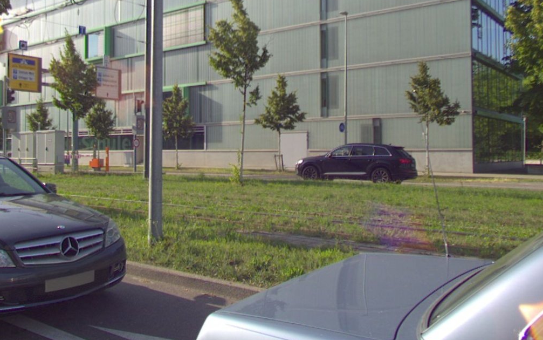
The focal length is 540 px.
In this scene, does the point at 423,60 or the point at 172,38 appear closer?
the point at 423,60

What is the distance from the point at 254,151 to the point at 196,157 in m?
6.34

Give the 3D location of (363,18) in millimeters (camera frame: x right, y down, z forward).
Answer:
(6514, -10699, 39746)

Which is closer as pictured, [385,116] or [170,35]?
[385,116]

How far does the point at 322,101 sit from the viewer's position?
41853 mm

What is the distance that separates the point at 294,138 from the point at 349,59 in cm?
721

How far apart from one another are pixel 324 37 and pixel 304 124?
21.7 feet

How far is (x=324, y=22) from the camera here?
41257 mm

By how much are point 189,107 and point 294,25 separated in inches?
487

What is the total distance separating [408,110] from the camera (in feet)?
126

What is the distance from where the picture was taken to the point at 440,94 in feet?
104

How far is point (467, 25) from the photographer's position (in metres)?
36.1

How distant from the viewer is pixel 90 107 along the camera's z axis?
984 inches

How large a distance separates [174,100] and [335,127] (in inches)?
500

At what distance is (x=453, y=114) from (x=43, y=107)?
40.7 metres

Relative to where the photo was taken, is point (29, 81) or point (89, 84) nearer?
point (89, 84)

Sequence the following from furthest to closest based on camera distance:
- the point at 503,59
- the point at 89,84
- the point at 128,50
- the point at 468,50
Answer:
the point at 128,50 > the point at 503,59 > the point at 468,50 > the point at 89,84

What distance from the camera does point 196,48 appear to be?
4831 cm

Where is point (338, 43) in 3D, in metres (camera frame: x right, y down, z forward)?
(4.92, -9.14, 40.77)

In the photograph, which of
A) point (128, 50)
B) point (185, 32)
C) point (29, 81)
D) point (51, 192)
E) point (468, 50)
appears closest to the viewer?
point (51, 192)

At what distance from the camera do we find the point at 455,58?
120 feet

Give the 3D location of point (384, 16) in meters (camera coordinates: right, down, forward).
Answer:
(7.85, -10.52, 38.86)

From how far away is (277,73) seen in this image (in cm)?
4375
